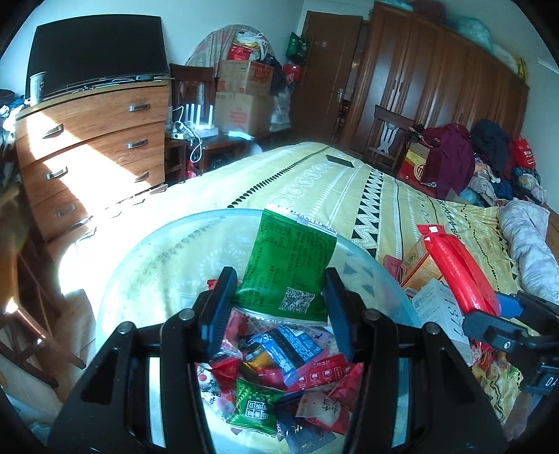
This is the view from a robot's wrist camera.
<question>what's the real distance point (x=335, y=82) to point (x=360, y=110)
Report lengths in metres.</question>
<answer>approx. 0.544 metres</answer>
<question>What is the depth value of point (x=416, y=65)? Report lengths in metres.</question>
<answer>approx. 1.259 metres</answer>
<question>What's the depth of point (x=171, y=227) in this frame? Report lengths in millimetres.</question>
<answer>approx. 234 millimetres</answer>
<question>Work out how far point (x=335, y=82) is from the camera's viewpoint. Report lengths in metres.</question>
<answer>approx. 1.974 metres</answer>
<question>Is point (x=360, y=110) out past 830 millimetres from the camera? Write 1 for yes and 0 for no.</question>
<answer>1</answer>
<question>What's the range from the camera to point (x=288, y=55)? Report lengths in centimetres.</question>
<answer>approx. 198.6 centimetres</answer>
